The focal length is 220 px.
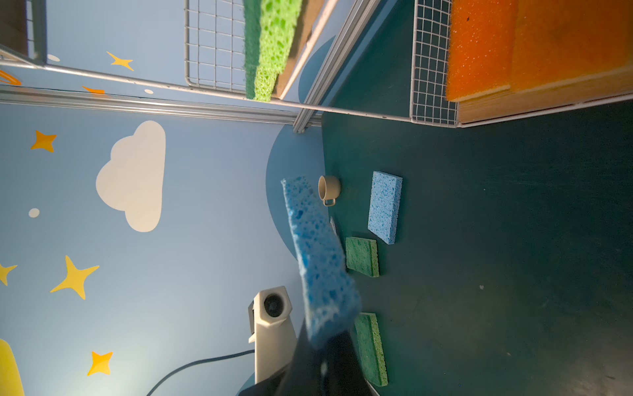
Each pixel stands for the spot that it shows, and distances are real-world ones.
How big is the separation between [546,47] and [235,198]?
724 mm

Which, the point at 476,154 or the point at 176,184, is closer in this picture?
the point at 476,154

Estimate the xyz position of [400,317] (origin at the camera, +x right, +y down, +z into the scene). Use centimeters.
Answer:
(15.3, 22.5, 40.7)

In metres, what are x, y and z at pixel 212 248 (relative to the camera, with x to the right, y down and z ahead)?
(-0.322, 0.179, 0.684)

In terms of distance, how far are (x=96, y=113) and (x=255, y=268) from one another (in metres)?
0.63

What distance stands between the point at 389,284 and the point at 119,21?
0.72 metres

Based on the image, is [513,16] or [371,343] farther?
[371,343]

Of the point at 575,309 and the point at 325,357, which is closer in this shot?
the point at 325,357

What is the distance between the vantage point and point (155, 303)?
620 millimetres

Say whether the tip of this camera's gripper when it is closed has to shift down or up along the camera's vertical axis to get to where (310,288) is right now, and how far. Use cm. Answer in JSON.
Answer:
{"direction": "up", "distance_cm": 2.0}

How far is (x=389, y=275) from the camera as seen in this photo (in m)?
0.44

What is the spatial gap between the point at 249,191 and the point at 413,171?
1.759ft

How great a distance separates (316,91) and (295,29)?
0.51 meters

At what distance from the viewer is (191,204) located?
68.6 cm

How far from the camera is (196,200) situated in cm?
69.2

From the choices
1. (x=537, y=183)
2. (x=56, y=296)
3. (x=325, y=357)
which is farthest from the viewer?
(x=56, y=296)

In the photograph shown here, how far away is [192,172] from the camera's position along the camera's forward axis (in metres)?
0.70

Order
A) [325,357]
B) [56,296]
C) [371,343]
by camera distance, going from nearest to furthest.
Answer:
1. [325,357]
2. [371,343]
3. [56,296]

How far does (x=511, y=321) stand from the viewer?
239 millimetres

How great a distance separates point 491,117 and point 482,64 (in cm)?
5.5

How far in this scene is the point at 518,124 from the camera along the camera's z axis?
23.1 centimetres

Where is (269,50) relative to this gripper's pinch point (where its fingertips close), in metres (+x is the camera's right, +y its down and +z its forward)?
(-0.025, -0.115, 0.018)

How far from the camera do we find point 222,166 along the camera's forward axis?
2.395 feet

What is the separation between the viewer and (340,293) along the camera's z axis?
7.0cm

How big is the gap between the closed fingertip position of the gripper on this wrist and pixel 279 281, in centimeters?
68.0

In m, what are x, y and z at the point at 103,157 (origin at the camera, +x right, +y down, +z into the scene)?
(-0.616, -0.076, 0.638)

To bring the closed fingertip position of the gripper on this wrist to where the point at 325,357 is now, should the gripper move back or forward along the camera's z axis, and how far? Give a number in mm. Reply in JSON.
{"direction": "back", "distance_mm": 33}
